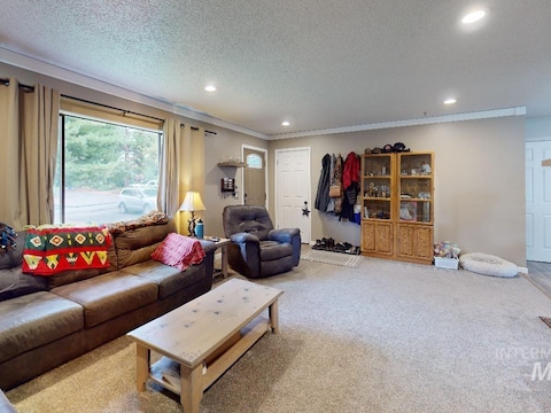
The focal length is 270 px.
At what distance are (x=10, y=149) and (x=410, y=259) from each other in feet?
17.5

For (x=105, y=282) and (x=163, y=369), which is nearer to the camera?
(x=163, y=369)

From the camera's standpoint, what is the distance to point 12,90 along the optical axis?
2.17 metres

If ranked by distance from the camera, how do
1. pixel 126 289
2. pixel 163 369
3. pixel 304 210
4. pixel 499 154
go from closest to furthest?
1. pixel 163 369
2. pixel 126 289
3. pixel 499 154
4. pixel 304 210

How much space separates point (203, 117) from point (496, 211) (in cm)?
484

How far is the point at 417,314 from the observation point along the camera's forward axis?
8.96 feet

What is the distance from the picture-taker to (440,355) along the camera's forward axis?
2.10 meters

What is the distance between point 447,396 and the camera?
169 centimetres

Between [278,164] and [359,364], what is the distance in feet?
15.2

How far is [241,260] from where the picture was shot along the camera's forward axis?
3661 millimetres

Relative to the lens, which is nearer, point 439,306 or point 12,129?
point 12,129

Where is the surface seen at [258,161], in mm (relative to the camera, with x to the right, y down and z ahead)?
(-389, -996, 5870)

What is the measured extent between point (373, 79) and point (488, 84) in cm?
139

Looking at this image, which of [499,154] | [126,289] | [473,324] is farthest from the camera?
[499,154]

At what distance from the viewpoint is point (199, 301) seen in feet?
6.74

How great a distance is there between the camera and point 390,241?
4823mm

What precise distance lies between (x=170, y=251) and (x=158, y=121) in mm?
1847

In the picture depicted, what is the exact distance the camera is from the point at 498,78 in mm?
3092

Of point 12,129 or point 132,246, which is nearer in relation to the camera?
point 12,129

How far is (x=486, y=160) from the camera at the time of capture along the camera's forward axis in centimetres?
441

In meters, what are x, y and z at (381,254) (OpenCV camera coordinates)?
(1.86, 0.85, 4.88)

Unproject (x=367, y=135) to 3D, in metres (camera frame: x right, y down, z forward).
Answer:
(1.73, -1.34, 5.21)

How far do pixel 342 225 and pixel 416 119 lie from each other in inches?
90.3
